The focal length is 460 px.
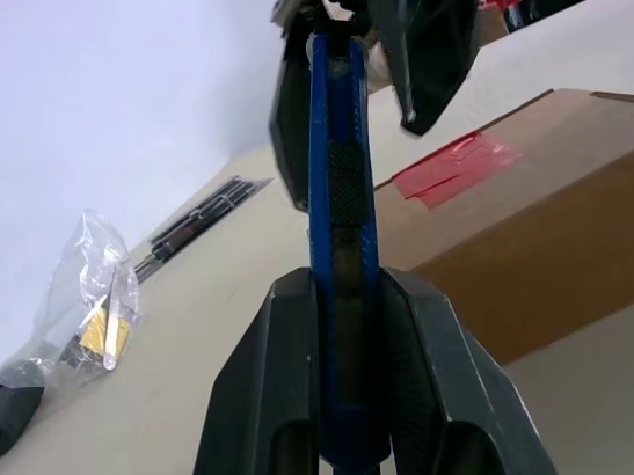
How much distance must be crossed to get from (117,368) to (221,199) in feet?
1.109

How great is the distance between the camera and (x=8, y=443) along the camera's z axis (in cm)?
36.8

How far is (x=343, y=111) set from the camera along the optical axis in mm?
117

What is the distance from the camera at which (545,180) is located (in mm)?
165

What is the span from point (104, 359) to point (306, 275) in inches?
15.34

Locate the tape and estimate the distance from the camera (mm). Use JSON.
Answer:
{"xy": [450, 166], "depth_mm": 234}

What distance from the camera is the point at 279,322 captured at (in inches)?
2.70

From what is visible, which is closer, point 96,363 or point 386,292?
point 386,292

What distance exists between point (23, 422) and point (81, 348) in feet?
0.247

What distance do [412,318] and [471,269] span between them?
99 millimetres

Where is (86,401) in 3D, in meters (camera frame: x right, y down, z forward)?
(-0.199, 0.142, 0.387)

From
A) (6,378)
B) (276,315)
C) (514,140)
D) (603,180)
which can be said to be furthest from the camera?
(6,378)

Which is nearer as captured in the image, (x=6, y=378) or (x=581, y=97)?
(x=581, y=97)

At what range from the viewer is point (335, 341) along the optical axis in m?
0.082

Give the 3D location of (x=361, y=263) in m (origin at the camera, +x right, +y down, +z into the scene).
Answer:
(0.009, 0.005, 0.091)

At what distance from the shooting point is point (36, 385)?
0.416 meters

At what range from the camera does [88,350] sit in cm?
41.4

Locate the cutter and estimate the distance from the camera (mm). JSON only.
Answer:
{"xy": [334, 207], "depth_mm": 97}

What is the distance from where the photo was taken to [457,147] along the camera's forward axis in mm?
252
